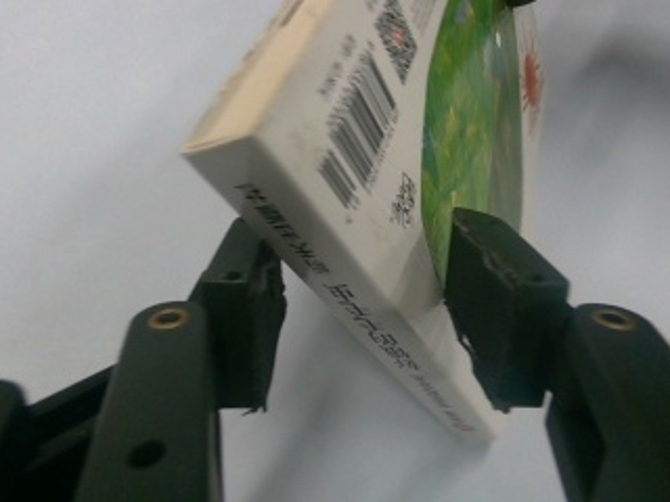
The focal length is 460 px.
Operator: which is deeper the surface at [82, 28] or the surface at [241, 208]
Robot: the surface at [82, 28]
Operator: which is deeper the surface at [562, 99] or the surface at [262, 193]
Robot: the surface at [562, 99]
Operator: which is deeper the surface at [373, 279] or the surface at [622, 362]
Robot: the surface at [373, 279]
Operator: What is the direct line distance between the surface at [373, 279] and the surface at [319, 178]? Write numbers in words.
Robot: two centimetres
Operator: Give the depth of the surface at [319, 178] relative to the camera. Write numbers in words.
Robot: seven centimetres
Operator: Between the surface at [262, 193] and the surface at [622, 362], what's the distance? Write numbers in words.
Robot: six centimetres
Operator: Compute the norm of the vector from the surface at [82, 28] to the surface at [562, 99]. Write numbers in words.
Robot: twenty-four centimetres
